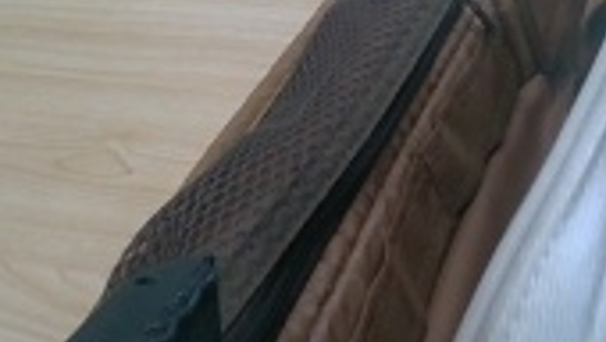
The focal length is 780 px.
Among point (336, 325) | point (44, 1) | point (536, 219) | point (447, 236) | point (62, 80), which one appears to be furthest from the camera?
point (44, 1)

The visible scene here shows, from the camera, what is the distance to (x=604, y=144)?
0.111 m

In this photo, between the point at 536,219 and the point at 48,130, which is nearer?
the point at 536,219

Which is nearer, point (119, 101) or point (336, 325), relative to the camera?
point (336, 325)

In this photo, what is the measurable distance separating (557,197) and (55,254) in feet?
0.675

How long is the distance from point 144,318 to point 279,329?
0.309ft

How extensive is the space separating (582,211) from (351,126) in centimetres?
10.9

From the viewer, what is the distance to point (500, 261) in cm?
10.4

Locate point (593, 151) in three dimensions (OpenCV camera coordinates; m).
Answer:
(0.043, -0.003, 0.110)

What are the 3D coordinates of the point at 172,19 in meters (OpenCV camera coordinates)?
(-0.059, -0.069, 0.382)

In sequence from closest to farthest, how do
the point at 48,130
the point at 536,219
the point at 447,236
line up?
the point at 536,219, the point at 447,236, the point at 48,130

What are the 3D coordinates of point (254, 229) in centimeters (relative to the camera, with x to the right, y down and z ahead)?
(-1.1, 1.4, 18.7)

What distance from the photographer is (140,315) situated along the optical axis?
0.281 ft

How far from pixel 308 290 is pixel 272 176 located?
0.107 feet

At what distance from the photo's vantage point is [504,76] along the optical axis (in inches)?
9.74

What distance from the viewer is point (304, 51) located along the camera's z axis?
0.251 metres

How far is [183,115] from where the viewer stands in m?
0.323

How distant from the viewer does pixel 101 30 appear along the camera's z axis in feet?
1.254

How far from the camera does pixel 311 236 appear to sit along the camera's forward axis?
18.8 cm

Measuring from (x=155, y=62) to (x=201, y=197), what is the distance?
168 mm

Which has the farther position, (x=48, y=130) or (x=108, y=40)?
(x=108, y=40)

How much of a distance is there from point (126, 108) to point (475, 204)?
6.50 inches

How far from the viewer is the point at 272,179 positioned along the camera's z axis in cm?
19.9
